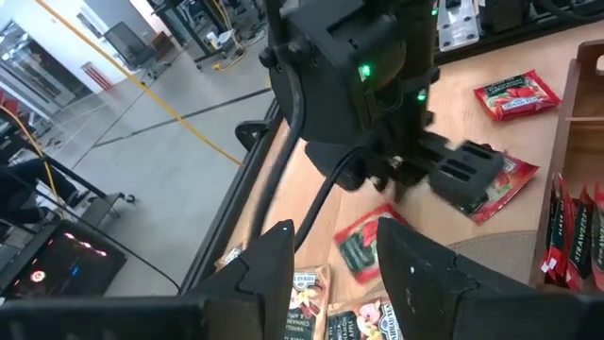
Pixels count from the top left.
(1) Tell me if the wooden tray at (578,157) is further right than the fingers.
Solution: Yes
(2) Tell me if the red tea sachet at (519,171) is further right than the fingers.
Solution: Yes
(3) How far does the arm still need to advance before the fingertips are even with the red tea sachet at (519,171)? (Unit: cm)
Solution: I'd say 16.8 cm.
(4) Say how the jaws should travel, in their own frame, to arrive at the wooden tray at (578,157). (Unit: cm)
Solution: It's 22.7 cm right, 2.2 cm down and 15.6 cm forward.
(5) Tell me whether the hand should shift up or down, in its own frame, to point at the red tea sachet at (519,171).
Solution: It's down in the gripper's frame.
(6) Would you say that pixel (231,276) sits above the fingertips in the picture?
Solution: No.
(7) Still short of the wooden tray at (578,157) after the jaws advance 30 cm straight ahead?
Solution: No
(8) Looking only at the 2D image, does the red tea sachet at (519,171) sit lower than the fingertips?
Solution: No.
